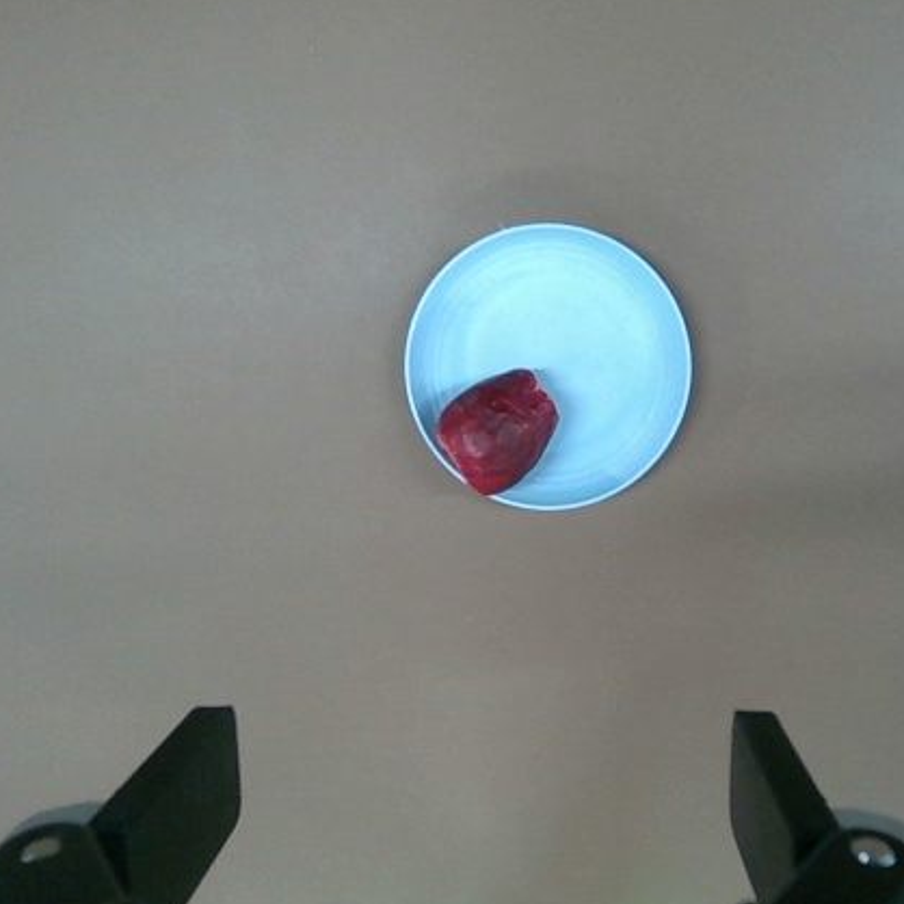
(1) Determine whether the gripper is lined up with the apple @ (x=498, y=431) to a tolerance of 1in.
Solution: no
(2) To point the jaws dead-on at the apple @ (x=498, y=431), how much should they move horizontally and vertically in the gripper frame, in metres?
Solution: left: 0.015m and up: 0.037m
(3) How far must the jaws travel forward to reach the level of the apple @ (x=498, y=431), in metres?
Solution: 0.382m
